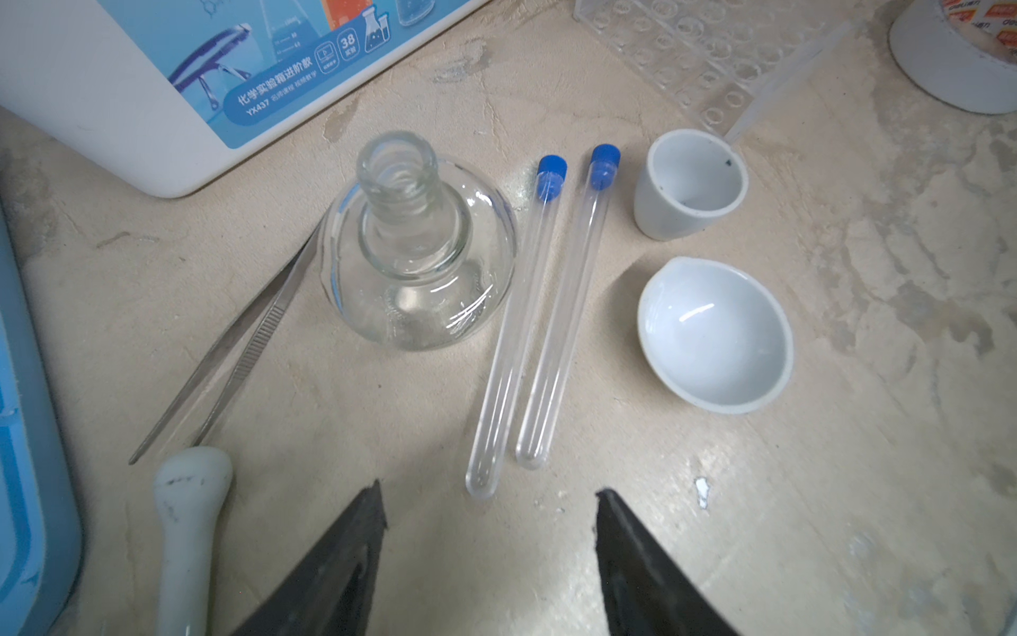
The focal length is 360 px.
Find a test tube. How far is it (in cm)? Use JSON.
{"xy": [563, 329], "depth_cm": 17.6}
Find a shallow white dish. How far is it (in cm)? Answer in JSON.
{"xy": [715, 327], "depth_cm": 16.7}
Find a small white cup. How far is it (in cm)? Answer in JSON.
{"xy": [694, 179], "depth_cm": 18.1}
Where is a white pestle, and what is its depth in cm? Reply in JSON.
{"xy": [196, 473], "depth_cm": 13.7}
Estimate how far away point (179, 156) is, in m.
0.17
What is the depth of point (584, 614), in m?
0.14
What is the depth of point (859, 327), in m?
0.18
